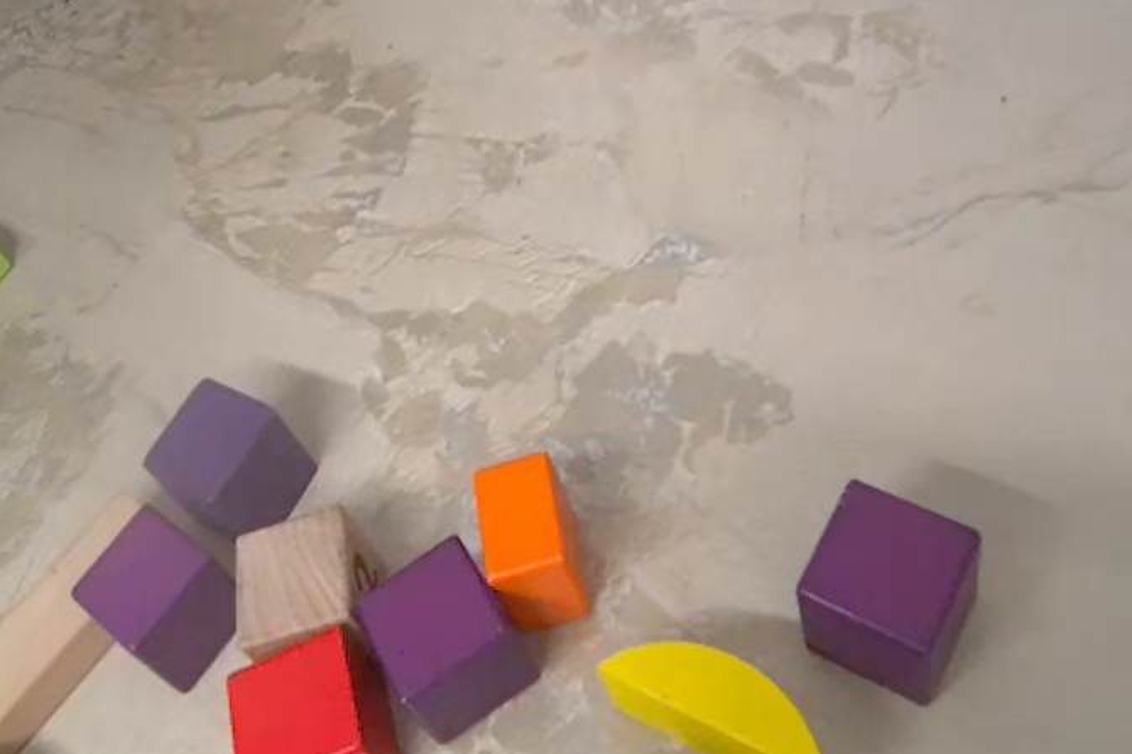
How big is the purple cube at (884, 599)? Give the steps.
Actual span ≈ 3.7 cm
Edge pixels: (854, 671), (923, 508)
Span in pixels = √((923 - 854)² + (671 - 508)²) = 177 px
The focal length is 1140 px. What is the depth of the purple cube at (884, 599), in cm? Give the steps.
Distance from the camera = focal length × actual span / span in pixels = 1140 × 3.7 / 177 = 23.8 cm
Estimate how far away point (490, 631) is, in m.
0.26
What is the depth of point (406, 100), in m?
0.42
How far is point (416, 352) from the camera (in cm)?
35.4
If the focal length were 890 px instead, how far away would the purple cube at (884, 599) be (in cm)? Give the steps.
Distance from the camera = focal length × actual span / span in pixels = 890 × 3.7 / 177 = 18.6 cm
